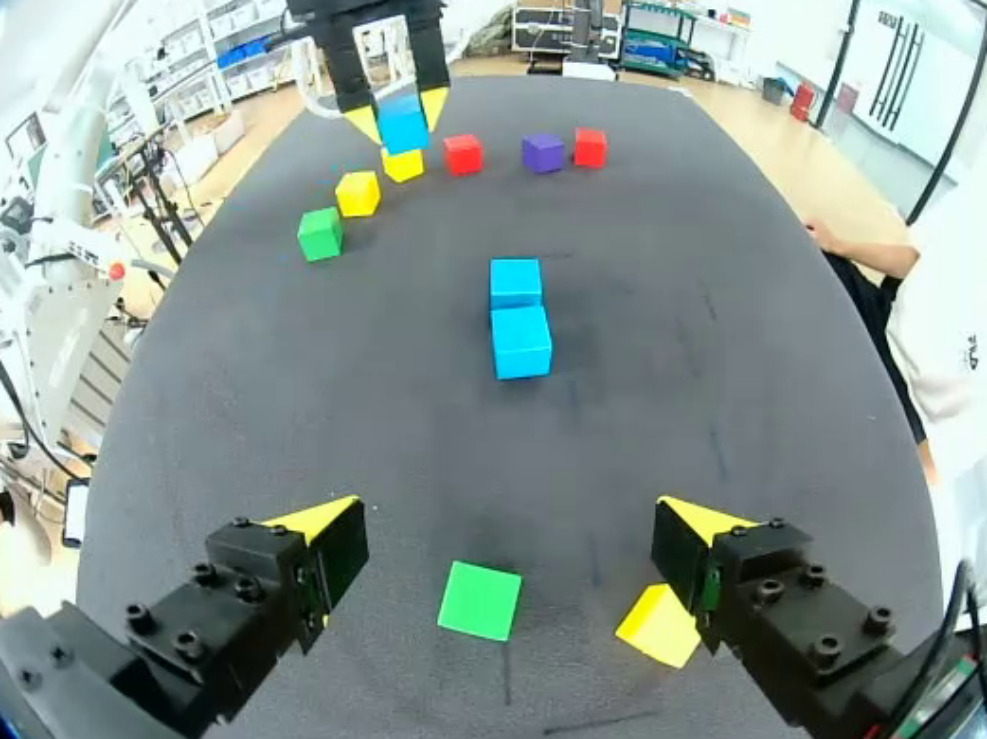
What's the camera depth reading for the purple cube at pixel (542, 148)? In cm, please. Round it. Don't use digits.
Thirty-four centimetres

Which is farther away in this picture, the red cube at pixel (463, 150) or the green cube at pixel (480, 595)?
The red cube

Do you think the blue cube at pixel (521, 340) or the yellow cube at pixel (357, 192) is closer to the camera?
The blue cube

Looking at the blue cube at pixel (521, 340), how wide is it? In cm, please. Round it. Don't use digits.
Three centimetres

